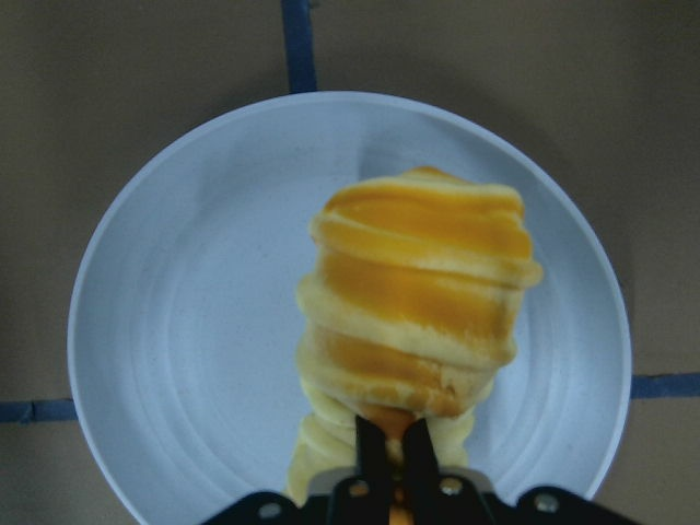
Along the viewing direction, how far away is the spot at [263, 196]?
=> 19.1 centimeters
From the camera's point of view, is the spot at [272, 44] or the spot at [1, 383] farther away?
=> the spot at [1, 383]
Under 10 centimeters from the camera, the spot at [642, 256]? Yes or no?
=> no
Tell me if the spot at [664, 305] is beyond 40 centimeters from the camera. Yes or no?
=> no
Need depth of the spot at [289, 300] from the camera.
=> 20.2 centimeters
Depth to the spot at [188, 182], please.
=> 18.0 centimeters
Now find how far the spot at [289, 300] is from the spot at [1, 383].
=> 14.0 centimeters
